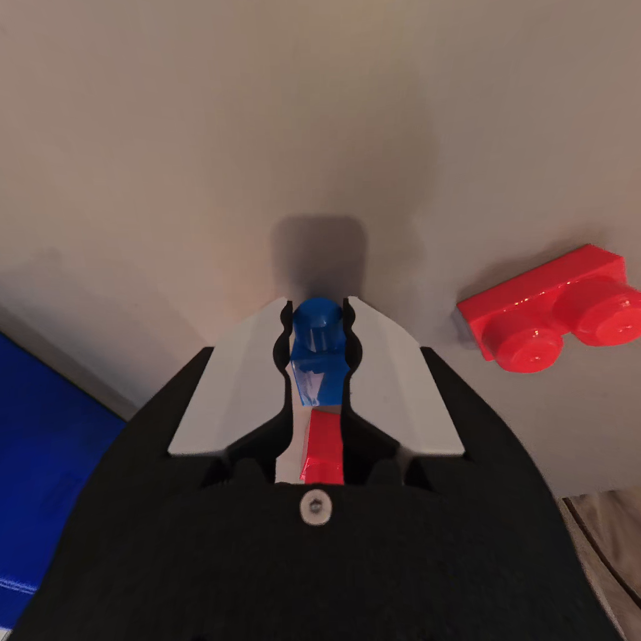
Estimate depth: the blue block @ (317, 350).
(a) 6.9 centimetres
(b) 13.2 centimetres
(b)
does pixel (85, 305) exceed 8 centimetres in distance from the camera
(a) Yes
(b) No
(a)
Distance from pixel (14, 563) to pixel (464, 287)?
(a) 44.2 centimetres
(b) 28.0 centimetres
(b)
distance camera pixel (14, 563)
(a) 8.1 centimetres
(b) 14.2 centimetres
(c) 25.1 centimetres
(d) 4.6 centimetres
(b)
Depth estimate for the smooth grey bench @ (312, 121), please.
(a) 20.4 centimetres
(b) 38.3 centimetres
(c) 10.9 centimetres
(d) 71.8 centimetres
(c)
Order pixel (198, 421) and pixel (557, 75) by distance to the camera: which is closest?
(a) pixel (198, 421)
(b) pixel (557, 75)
(a)
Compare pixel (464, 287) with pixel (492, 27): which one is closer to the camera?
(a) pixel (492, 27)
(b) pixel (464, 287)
(a)
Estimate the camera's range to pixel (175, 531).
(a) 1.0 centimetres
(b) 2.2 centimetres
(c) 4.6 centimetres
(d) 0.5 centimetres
(c)
